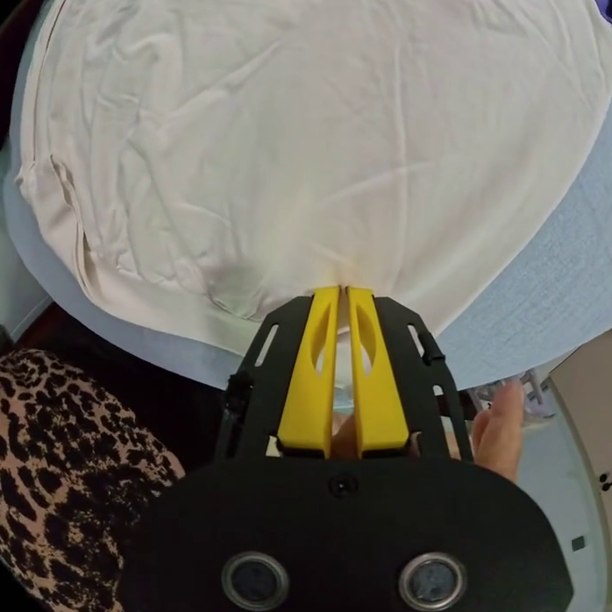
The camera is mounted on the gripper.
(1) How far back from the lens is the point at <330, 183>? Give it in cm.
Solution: about 16.6 centimeters
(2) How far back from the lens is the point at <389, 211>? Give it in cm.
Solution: about 17.0 centimeters
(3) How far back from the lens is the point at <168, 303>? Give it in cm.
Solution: about 27.0 centimeters
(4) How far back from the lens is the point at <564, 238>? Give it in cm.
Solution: about 14.2 centimeters
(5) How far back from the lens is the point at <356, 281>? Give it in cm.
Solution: about 21.3 centimeters
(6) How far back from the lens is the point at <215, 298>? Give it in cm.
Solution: about 25.0 centimeters
